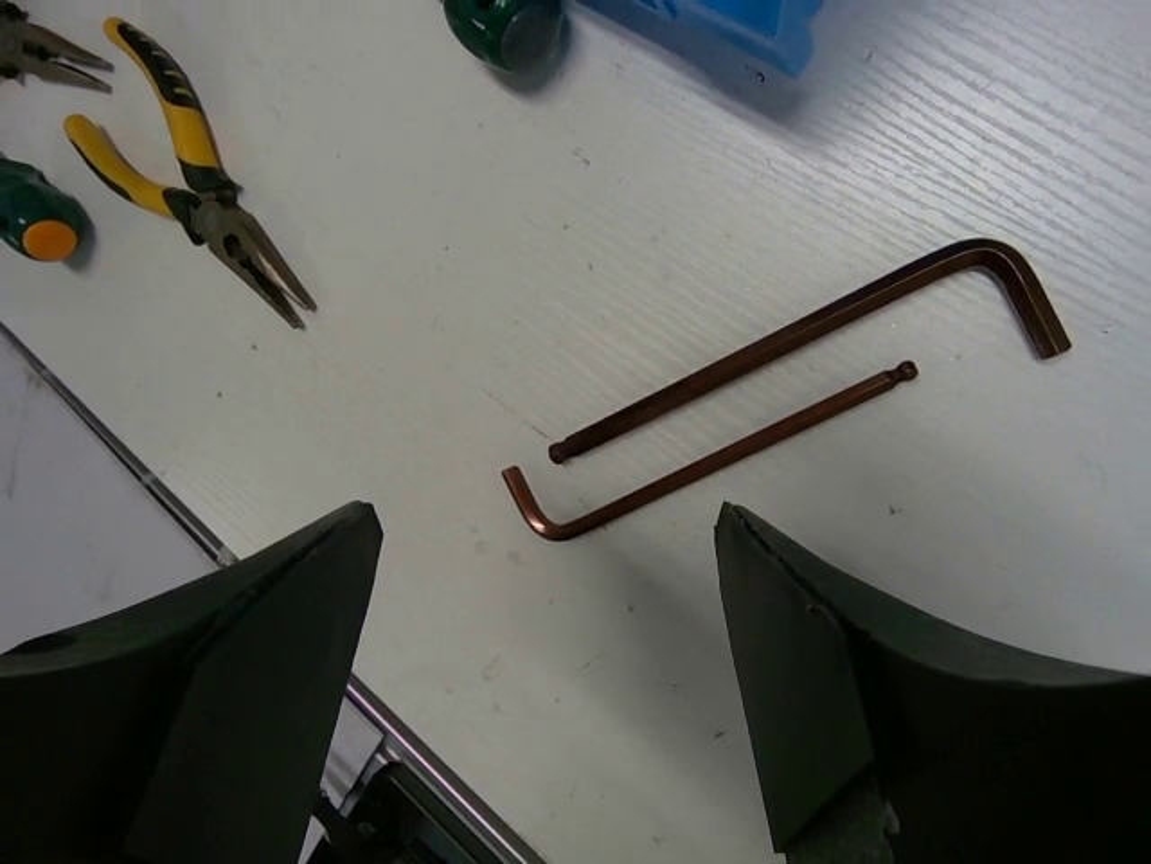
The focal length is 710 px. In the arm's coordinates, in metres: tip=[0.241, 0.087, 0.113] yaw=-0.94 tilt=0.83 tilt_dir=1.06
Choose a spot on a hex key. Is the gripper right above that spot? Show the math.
Hex key: pixel (981, 252)
Spot straight below the gripper: (683, 451)
Error right in the image ~ 0.085 m
Error up in the image ~ 0.063 m
Image right, in the arm's axes = (cos(yaw), sin(yaw)) = (cos(-0.94), sin(-0.94)) = (0.590, -0.808)
Image up, in the arm's axes = (-sin(yaw), cos(yaw)) = (0.808, 0.590)
Move = error right * image right + error up * image up = 0.085 * (0.590, -0.808) + 0.063 * (0.808, 0.590) = (0.101, -0.032) m
Target = tip + move = (0.241, 0.087) + (0.101, -0.032) = (0.342, 0.055) m
Length of the move = sqrt(0.101**2 + (-0.032)**2) = 0.106 m
Lined up (within 0.02 m)? 0.106 >= 0.02, so no
